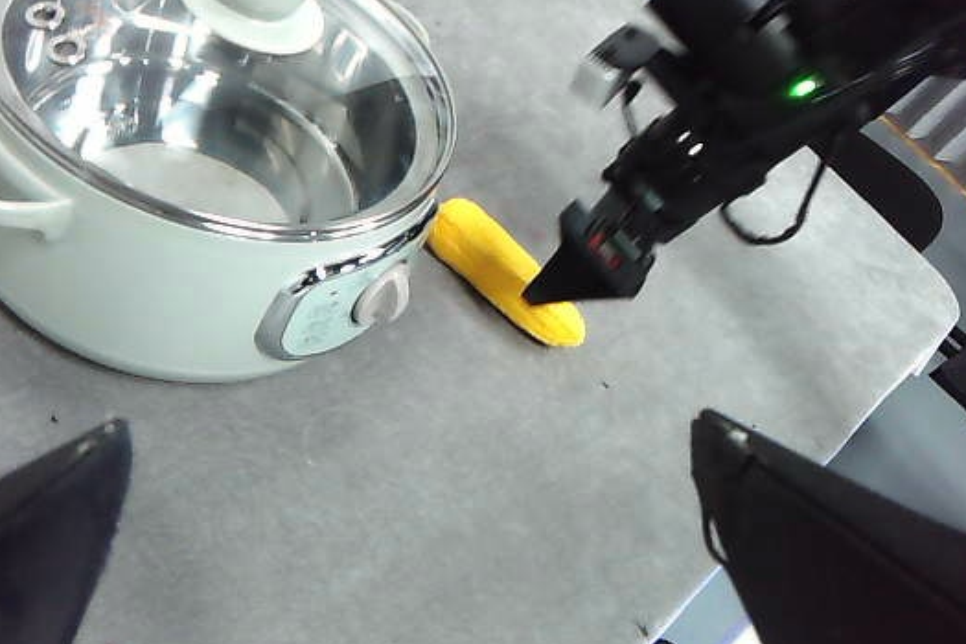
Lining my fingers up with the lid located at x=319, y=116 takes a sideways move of 2.3 inches to the left.
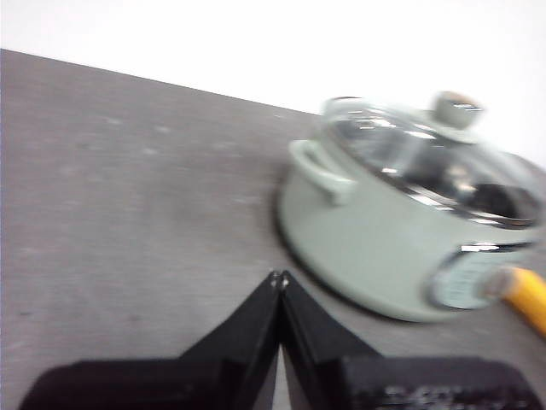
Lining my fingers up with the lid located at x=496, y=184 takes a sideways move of 9.5 inches to the right.
